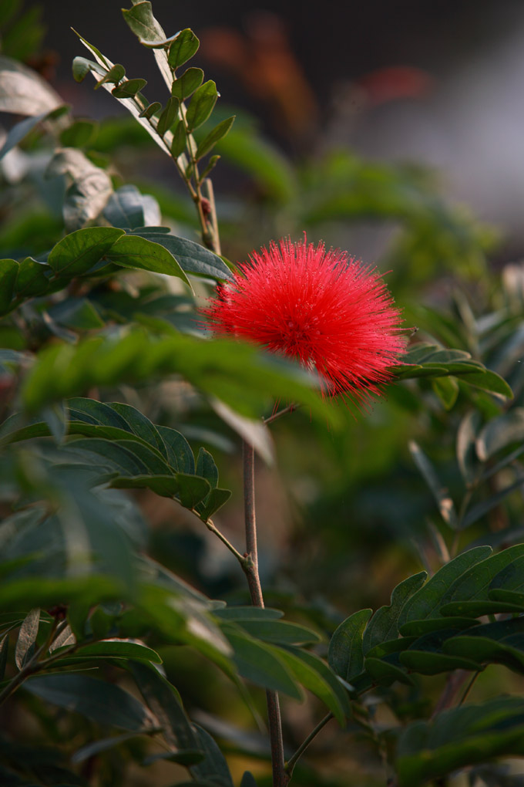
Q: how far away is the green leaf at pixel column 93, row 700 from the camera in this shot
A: approximately 26.5 cm
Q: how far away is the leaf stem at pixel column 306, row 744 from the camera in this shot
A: approximately 27.2 cm
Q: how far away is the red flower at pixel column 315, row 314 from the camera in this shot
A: approximately 29.1 cm
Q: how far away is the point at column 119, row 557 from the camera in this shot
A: approximately 19.3 cm
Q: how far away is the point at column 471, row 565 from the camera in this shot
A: approximately 27.9 cm
